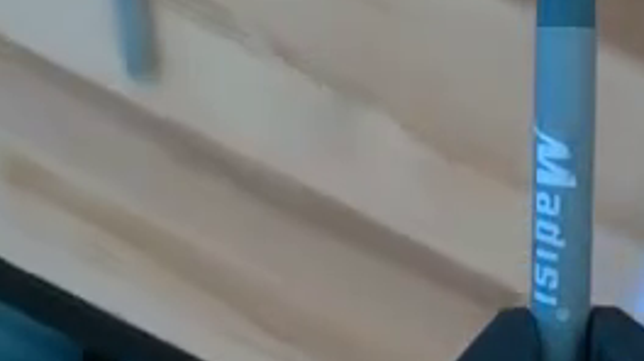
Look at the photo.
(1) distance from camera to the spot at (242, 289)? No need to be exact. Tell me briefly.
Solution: The camera sees the spot at (242, 289) at a depth of 0.31 m.
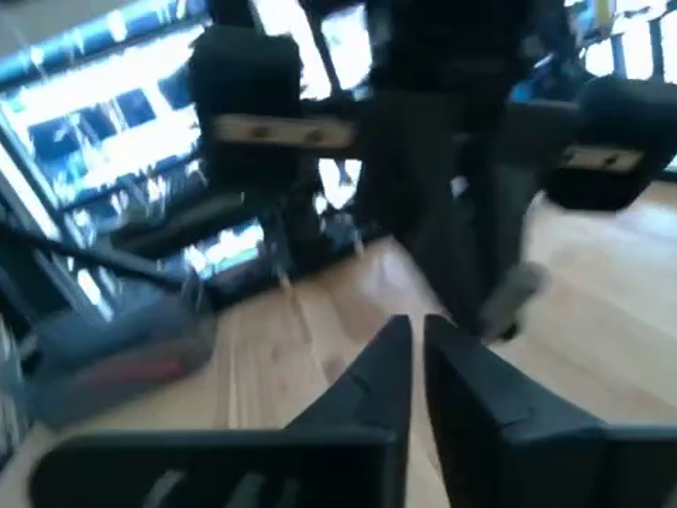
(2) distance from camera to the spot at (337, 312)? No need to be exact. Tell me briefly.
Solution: The camera sees the spot at (337, 312) at a depth of 0.49 m.
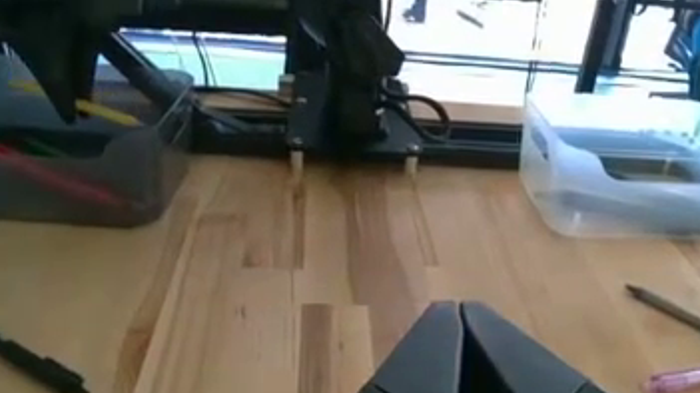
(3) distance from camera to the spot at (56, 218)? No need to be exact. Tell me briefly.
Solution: The camera sees the spot at (56, 218) at a depth of 0.49 m.
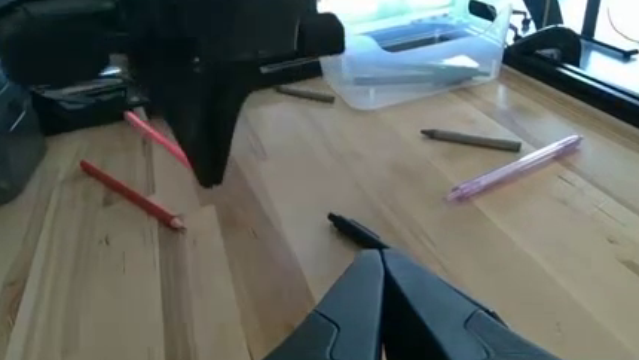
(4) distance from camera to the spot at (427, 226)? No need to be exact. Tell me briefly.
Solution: The camera sees the spot at (427, 226) at a depth of 0.33 m.
